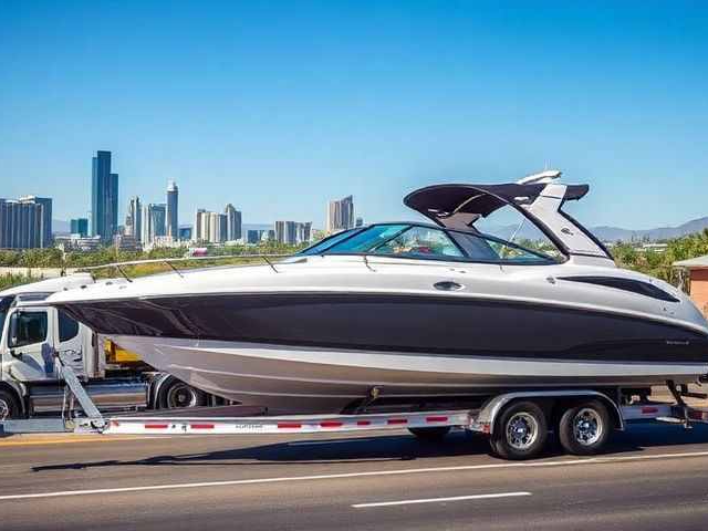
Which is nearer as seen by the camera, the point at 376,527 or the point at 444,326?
the point at 376,527

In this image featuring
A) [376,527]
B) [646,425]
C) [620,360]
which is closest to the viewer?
[376,527]

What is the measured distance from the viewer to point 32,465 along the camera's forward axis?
12667mm

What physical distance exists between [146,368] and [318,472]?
5901mm

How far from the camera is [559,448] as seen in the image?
14.1m

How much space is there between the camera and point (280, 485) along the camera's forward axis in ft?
37.7

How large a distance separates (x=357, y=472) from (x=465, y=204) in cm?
421

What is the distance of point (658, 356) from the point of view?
1396 centimetres

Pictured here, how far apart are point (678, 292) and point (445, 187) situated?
140 inches

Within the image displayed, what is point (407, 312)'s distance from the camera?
40.1ft

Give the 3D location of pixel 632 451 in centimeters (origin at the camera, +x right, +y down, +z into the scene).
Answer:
(382, 256, 1422)

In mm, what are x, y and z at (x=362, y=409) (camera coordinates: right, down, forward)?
(102, 1780, 12766)

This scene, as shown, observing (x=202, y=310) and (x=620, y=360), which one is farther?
(x=620, y=360)

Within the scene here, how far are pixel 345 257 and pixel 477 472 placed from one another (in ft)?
9.95

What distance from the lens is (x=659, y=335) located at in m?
13.9

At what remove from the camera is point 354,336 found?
39.5 feet

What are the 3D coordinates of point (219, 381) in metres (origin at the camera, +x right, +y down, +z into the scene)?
(-1.57, 1.35, 12.09)

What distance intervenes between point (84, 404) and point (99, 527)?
2.71 metres

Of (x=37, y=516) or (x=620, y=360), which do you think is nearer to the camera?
(x=37, y=516)

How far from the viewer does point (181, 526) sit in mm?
9421

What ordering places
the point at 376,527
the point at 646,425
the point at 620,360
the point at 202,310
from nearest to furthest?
the point at 376,527 → the point at 202,310 → the point at 620,360 → the point at 646,425

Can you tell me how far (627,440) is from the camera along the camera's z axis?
15295 millimetres

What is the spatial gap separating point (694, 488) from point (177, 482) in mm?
5761
